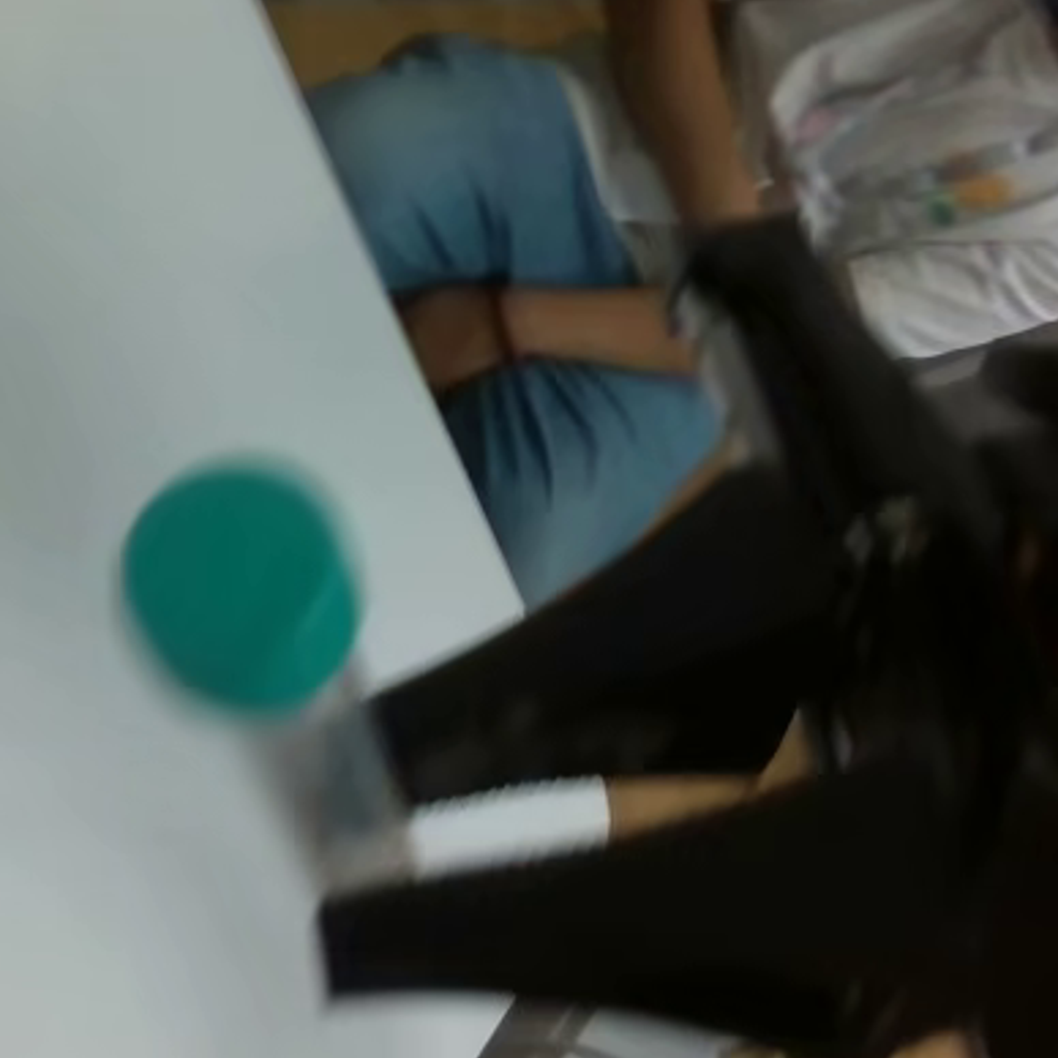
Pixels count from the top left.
Side to side, the width of the teal-green cap at 244,598 is about 18 millimeters.
